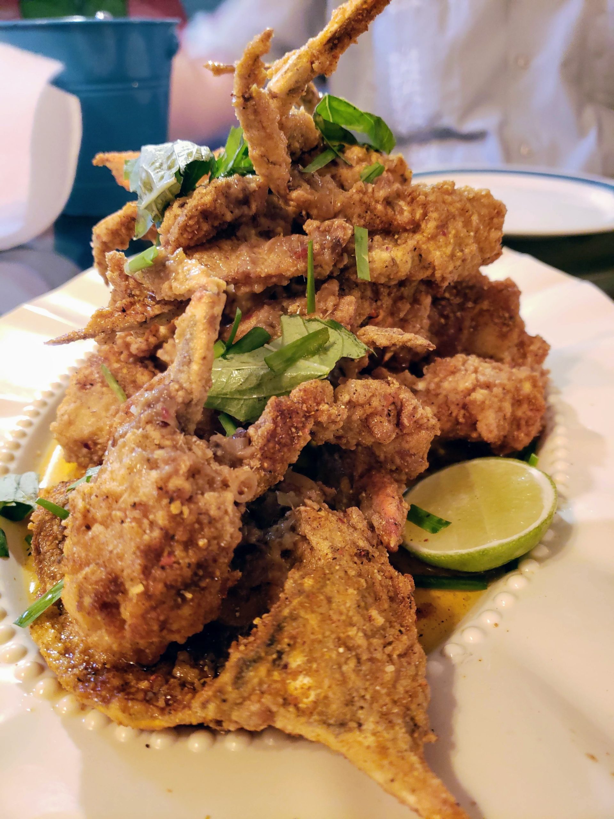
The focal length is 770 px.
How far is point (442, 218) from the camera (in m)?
0.248
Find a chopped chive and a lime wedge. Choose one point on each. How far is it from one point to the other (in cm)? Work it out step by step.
Chopped chive: at (310, 279), depth: about 23.0 cm
Lime wedge: at (481, 513), depth: about 23.1 cm
Gap in the image plane: about 8.7 cm
Depth gap = 23.1 - 23.0 = 0.1 cm
Total distance = sqrt(gap in the image plane^2 + depth gap^2) = sqrt(8.7^2 + 0.1^2) = 8.7 cm
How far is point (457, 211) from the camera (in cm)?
25.2
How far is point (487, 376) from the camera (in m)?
0.255
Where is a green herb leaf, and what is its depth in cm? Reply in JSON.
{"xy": [261, 382], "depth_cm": 21.9}
